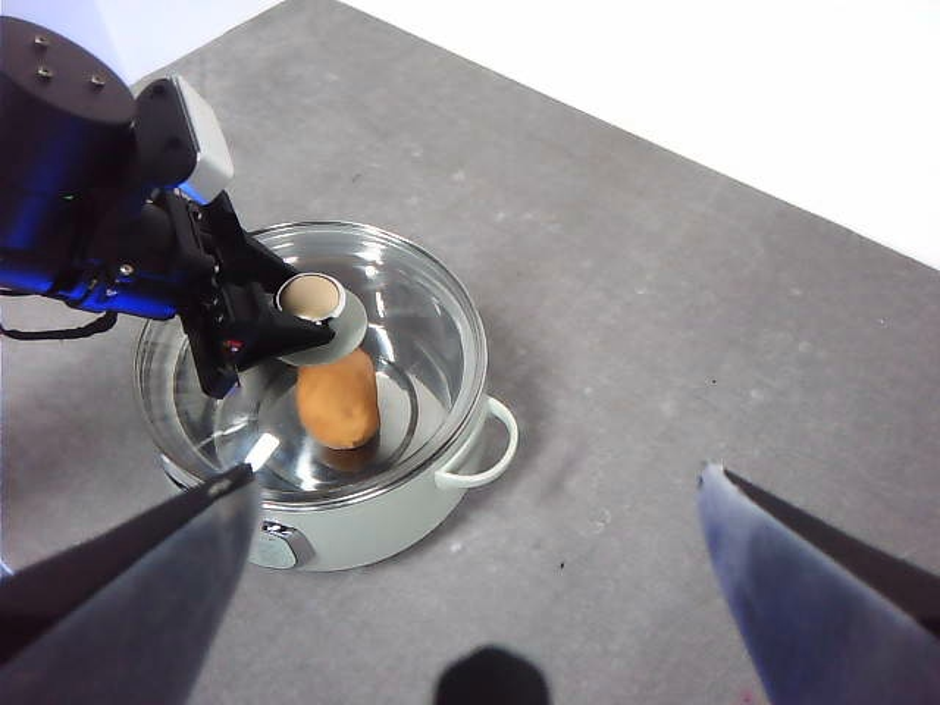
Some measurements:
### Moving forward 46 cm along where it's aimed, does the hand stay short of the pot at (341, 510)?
Nope.

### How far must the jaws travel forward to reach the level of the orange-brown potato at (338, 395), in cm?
33.0 cm.

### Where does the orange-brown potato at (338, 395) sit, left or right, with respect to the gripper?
Left.

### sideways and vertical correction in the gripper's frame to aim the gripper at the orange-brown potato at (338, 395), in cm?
10.5 cm to the left; 13.6 cm down.

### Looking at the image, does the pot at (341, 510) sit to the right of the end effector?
Nope.

